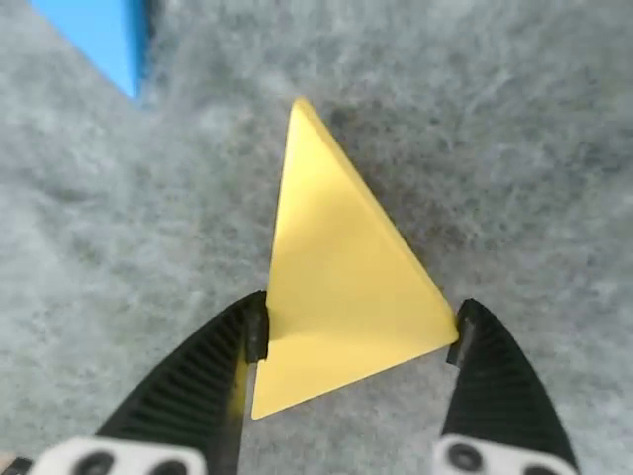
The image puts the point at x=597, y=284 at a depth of 13 centimetres.
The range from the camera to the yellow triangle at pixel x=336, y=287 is 11 centimetres.
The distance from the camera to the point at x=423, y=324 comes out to 12 centimetres.
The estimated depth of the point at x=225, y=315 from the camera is 11 centimetres.
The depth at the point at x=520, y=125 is 11 centimetres.
